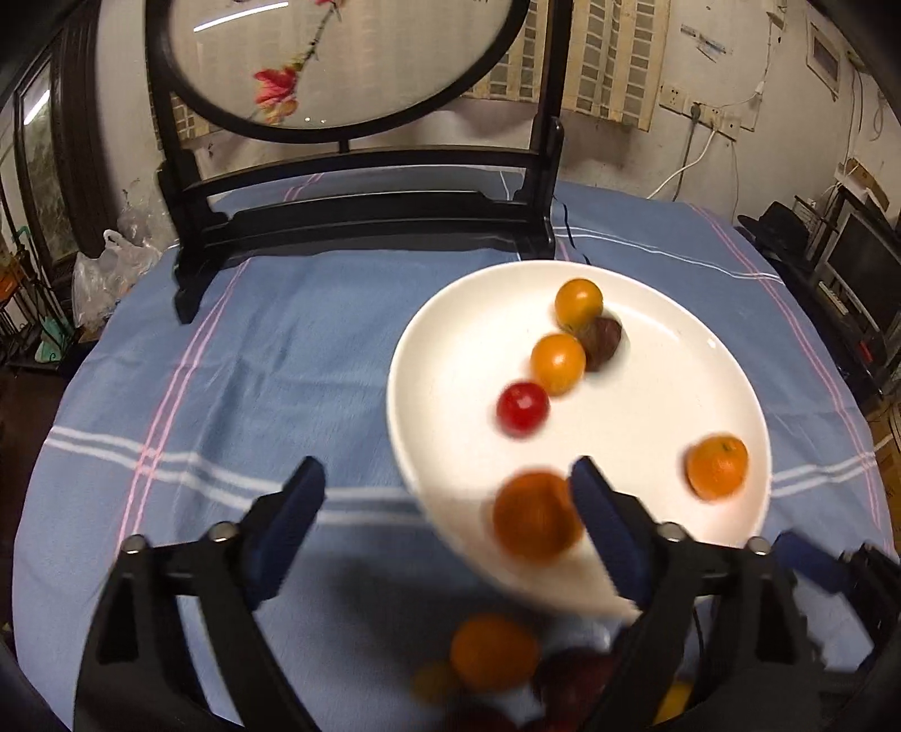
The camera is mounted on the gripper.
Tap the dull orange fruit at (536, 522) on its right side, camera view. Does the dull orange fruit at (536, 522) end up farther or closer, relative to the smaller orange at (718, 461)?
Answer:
farther
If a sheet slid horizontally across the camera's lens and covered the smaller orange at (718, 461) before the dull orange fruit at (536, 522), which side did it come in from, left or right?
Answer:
right
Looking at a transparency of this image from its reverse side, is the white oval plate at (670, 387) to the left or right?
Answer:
left
